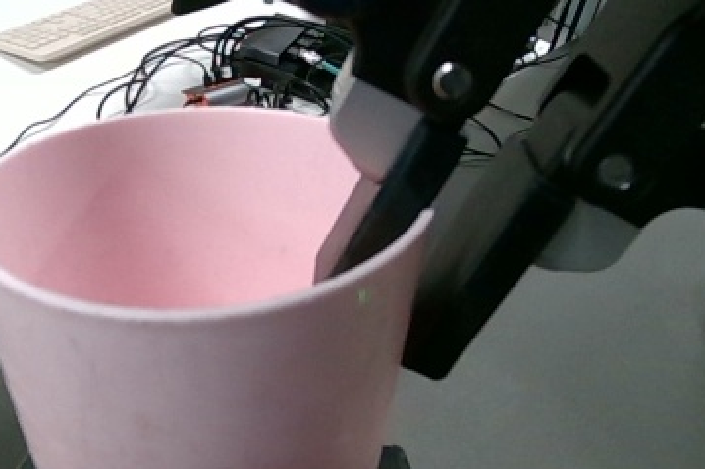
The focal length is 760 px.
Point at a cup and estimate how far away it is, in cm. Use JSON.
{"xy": [203, 391], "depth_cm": 9.1}
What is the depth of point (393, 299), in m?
0.100
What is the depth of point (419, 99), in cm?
10.7
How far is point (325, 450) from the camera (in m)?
0.105
